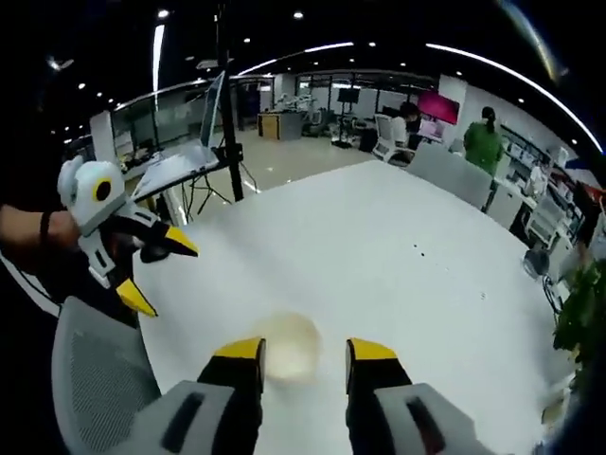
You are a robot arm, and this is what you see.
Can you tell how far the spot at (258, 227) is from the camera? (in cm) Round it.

50 centimeters

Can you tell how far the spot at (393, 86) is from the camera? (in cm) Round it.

331 centimeters

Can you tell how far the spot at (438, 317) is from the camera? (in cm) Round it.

30 centimeters

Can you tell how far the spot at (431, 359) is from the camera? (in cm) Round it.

24 centimeters

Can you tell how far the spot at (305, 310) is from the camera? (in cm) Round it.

33 centimeters

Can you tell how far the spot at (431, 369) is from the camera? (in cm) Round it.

23 centimeters

